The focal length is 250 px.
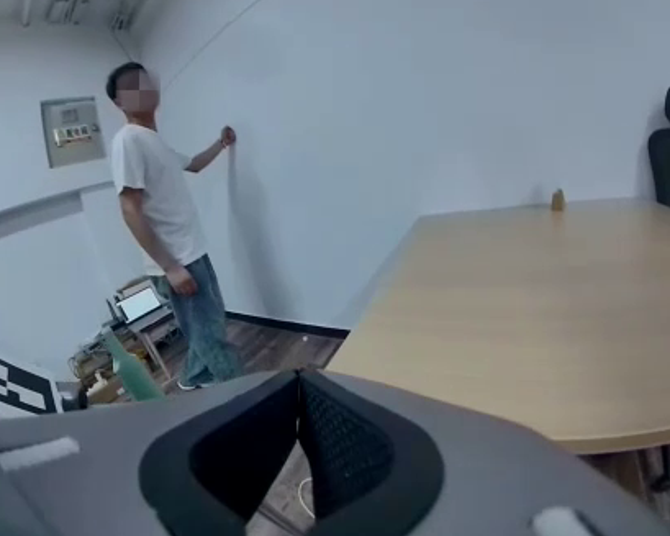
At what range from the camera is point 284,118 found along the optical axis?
1147mm

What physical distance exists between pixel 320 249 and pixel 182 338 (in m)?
1.486

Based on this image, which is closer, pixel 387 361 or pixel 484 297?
pixel 387 361

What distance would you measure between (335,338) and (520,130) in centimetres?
144.5

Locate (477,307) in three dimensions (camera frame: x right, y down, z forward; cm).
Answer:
(23.4, 6.6, 38.7)

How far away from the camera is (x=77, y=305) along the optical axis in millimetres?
1311

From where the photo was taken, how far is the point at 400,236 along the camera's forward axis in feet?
3.800

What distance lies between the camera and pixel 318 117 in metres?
1.077

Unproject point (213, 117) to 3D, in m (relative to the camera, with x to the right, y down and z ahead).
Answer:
(-0.761, -0.970, 1.313)

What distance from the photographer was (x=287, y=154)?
1226mm

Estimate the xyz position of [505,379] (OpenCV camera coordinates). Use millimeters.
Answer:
(193, 126, 247)

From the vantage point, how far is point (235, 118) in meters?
1.260

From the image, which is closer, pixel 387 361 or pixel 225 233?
pixel 387 361

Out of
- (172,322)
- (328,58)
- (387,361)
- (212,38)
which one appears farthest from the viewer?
(172,322)

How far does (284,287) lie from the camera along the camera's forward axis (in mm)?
1611

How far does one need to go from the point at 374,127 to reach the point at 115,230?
6.549 ft

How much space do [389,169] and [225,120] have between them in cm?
105.4

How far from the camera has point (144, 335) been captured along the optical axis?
4.467 feet

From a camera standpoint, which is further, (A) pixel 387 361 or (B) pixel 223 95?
(B) pixel 223 95

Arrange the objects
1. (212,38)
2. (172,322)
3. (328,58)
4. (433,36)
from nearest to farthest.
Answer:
(433,36) → (328,58) → (212,38) → (172,322)

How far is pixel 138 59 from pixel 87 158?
3.453 feet

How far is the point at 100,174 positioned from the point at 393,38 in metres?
2.136

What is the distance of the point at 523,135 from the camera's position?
77.2 cm
